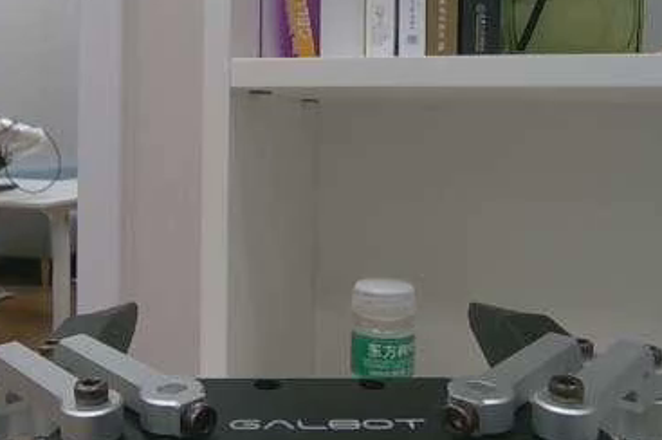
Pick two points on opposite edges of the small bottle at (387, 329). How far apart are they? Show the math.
Physical size ≈ 3.7 cm
Edge pixels: (354, 329), (413, 329)
Size in the image = 413 - 354 = 59 px
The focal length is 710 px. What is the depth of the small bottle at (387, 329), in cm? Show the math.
Depth = focal length × physical size / size in the image = 710 × 3.7 / 59 = 44.5 cm
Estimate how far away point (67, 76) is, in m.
5.334
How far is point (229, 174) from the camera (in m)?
0.441
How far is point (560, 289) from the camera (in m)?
0.603
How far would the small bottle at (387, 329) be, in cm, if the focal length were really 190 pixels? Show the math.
Depth = focal length × physical size / size in the image = 190 × 3.7 / 59 = 11.9 cm
